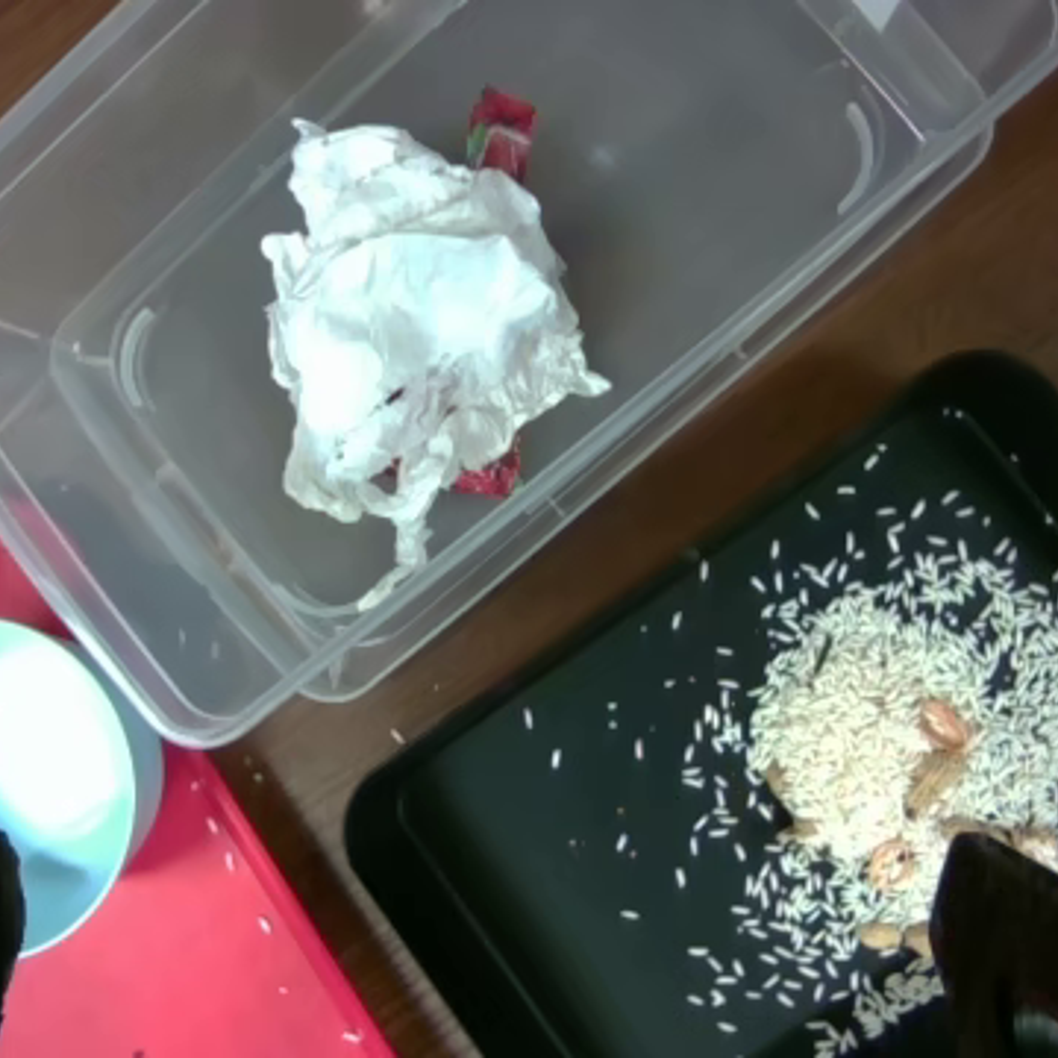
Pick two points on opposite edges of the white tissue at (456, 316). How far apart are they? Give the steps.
Actual span ≈ 10.0 cm
Endpoints: (283, 384), (560, 276)
Apparent span = √((560 - 283)² + (384 - 276)²) = 297 px
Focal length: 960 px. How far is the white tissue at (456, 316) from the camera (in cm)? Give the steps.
Depth = focal length × actual span / apparent span = 960 × 10.0 / 297 = 32.3 cm
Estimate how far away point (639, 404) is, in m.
0.250
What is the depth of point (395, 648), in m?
0.354
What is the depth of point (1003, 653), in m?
0.324
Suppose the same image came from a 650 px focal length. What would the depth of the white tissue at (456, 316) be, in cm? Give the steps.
Depth = focal length × actual span / apparent span = 650 × 10.0 / 297 = 21.9 cm
